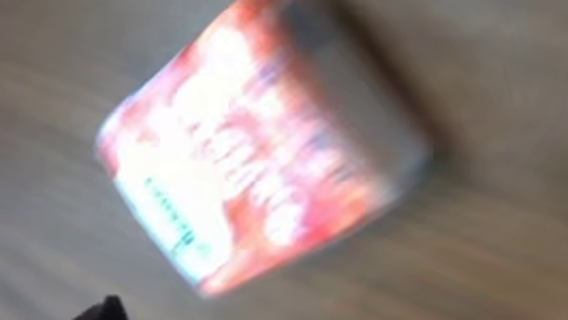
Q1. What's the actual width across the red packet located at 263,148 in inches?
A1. 2.2 inches

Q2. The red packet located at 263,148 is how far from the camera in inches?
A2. 6.2 inches

